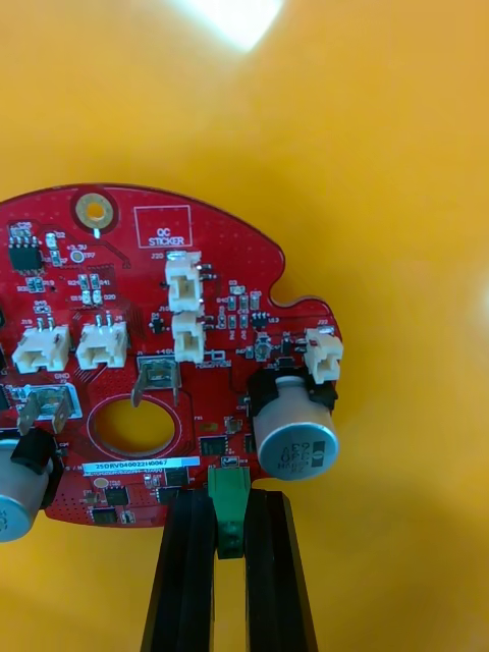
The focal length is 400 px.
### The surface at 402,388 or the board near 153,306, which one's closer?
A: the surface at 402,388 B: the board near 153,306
B

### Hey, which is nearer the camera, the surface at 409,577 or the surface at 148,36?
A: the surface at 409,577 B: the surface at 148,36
B

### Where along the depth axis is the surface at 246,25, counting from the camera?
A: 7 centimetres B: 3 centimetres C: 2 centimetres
A

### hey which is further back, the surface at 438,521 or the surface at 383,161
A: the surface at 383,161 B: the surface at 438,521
B

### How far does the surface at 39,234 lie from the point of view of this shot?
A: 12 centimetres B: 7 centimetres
B

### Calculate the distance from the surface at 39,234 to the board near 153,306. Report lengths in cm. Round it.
2 centimetres

